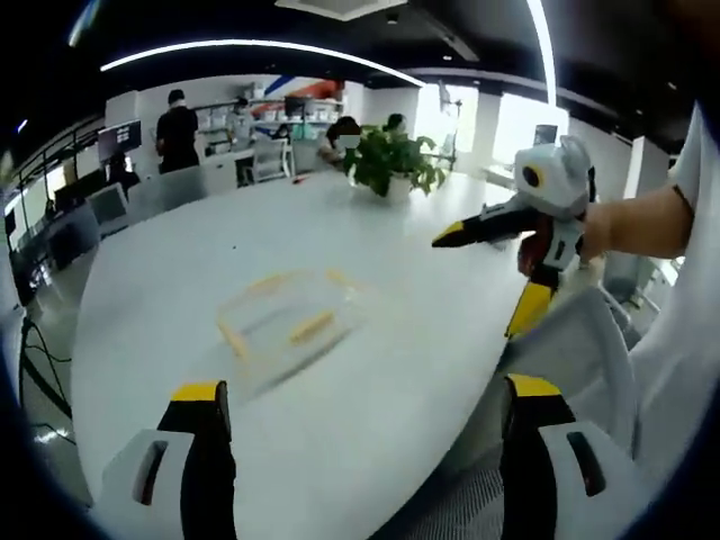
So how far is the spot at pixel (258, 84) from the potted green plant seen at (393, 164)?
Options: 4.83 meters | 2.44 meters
4.83 meters

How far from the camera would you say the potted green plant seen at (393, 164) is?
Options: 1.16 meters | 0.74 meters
0.74 meters

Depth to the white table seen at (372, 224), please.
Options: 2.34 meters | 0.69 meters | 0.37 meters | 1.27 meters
0.69 meters

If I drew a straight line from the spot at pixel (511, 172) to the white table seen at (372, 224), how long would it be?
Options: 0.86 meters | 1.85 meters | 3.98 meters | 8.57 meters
3.98 meters

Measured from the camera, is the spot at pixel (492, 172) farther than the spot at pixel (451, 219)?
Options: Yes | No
Yes

